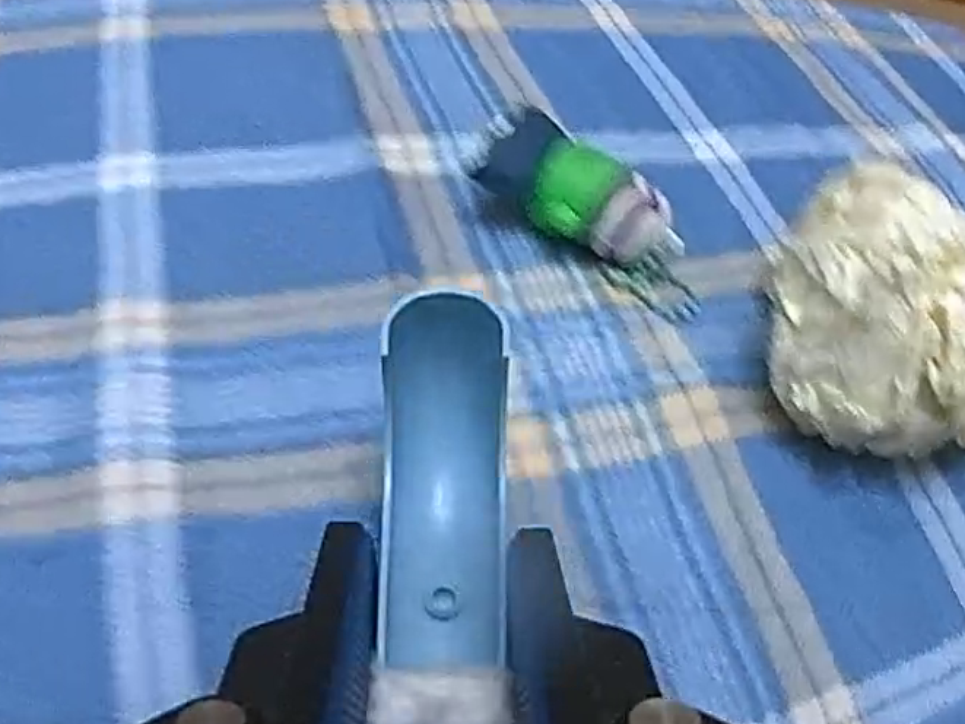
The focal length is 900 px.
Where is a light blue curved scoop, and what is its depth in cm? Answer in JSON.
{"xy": [440, 348], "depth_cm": 12.9}
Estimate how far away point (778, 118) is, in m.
0.255
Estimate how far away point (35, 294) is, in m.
0.168
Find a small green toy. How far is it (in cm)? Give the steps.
Pixel: (577, 196)
Opposite edges: (494, 137), (675, 261)
Size in pixels = sqrt((675 - 494)**2 + (261 - 137)**2) = 219 px
Actual size ~ 4.9 cm
Distance = focal length * actual size / size in pixels = 900 * 4.9 / 219 = 20.1 cm
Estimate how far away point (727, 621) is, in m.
0.142
